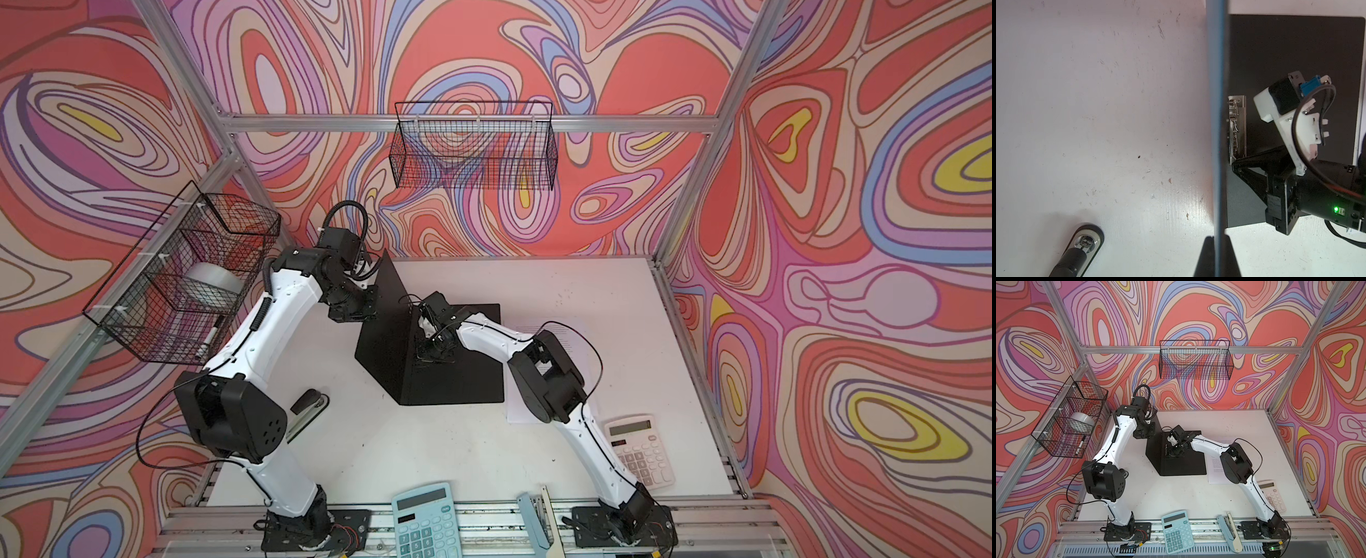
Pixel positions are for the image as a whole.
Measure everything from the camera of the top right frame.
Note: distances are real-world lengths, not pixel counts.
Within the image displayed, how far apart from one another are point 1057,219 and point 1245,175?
278mm

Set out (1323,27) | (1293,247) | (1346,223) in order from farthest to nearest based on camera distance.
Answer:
(1293,247)
(1323,27)
(1346,223)

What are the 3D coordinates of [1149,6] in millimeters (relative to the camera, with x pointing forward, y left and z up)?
(256, 38, 161)

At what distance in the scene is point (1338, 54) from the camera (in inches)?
10.10

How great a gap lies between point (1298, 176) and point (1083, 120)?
0.915ft

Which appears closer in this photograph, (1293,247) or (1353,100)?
(1353,100)

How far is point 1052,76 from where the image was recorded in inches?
10.67

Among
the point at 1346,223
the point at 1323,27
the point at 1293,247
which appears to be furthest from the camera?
the point at 1293,247

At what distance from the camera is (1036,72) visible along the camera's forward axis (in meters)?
0.27

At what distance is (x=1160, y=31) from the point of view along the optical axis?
26.0 cm

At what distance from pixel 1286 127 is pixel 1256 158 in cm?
7.2

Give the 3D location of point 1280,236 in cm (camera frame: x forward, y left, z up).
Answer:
(30.3, -18.1, -16.8)

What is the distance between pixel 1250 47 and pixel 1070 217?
351 millimetres

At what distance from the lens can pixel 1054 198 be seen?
11.62 inches

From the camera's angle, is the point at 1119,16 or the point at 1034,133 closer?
the point at 1119,16

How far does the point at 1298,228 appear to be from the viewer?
0.986ft

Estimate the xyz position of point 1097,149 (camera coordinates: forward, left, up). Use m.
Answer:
(0.284, 0.114, -0.015)

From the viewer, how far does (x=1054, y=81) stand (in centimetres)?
27.2

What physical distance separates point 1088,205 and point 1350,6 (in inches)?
19.13

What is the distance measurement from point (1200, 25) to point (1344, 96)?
10.01 inches

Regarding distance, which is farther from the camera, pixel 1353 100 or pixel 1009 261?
pixel 1009 261

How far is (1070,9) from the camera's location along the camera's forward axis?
260mm

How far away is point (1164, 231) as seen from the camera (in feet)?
0.99
